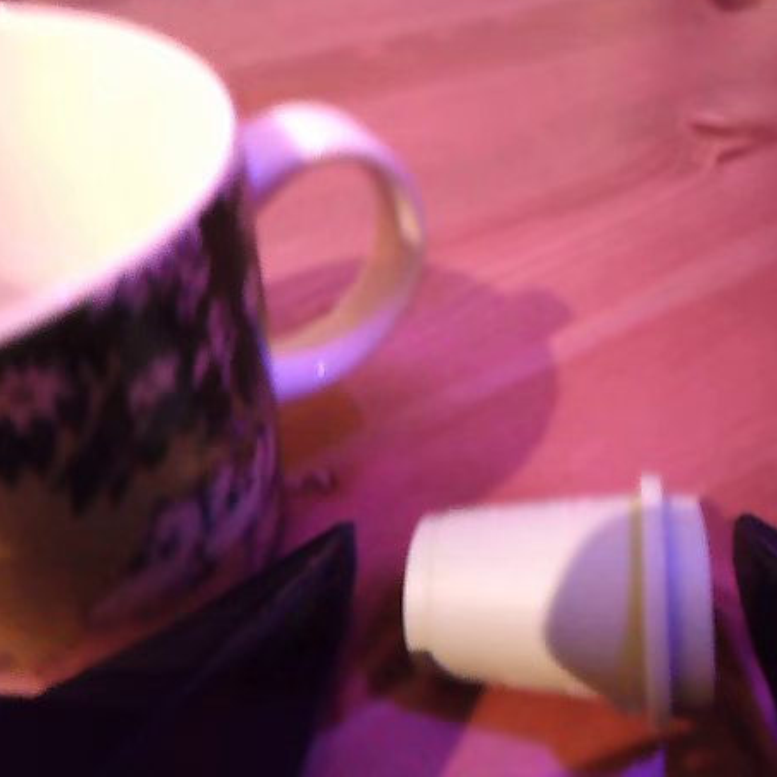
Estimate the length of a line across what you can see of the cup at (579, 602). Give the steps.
Real span ≈ 4.4 cm
Endpoints: (403, 611), (711, 597)
Span in the image = sqrt((711 - 403)^2 + (611 - 597)^2) = 308 px
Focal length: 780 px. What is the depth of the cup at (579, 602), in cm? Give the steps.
Depth = focal length * real span / span in the image = 780 * 4.4 / 308 = 11.1 cm
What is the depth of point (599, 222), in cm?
22.6
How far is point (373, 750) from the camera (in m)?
0.119
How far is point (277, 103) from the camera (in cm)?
26.7
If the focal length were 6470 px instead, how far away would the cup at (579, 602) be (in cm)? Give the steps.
Depth = focal length * real span / span in the image = 6470 * 4.4 / 308 = 92.4 cm
